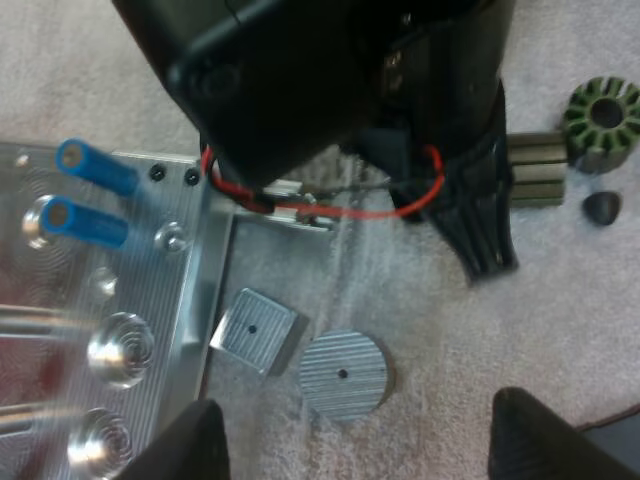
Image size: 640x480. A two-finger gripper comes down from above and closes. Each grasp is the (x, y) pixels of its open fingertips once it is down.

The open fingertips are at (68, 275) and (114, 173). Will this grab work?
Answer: No

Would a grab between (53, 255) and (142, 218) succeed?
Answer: Yes

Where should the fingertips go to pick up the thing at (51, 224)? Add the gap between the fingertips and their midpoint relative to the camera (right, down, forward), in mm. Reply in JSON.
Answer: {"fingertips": [[86, 197], [106, 253]], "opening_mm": 35, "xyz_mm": [-127, -14, 331]}

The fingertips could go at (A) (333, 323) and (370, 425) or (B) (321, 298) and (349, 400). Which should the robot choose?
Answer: A

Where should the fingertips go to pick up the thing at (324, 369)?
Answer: [[341, 312], [361, 436]]

